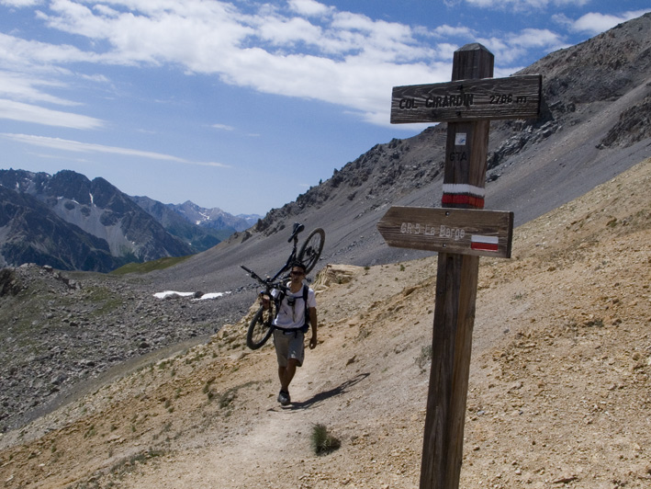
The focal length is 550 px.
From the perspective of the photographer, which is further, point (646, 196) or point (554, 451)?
point (646, 196)

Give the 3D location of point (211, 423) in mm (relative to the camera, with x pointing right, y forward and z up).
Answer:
(-2103, 10292, -3302)

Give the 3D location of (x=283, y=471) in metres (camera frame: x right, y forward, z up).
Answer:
(-0.52, 6.87, -2.81)

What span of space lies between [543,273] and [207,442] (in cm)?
707

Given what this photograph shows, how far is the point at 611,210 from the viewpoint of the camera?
54.2 feet

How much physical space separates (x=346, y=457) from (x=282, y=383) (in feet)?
11.7

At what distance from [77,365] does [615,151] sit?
141ft

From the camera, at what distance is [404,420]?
280 inches

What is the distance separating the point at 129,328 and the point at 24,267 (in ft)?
79.6

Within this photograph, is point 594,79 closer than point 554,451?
No

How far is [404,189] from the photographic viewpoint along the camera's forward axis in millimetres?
75900

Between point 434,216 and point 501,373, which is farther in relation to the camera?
point 501,373

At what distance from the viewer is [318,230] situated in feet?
50.7

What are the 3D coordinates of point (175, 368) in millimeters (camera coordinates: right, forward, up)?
(-4761, 17752, -3933)

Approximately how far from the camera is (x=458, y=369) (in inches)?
167

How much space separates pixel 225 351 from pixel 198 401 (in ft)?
15.0

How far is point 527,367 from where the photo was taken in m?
7.24

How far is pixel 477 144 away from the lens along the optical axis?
4291 millimetres

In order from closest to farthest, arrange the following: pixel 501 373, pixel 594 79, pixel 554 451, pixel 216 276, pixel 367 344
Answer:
1. pixel 554 451
2. pixel 501 373
3. pixel 367 344
4. pixel 594 79
5. pixel 216 276

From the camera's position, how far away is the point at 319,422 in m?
8.44

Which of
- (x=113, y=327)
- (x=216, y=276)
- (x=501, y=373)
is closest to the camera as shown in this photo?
(x=501, y=373)

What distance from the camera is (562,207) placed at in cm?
2500

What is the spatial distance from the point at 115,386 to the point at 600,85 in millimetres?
63477
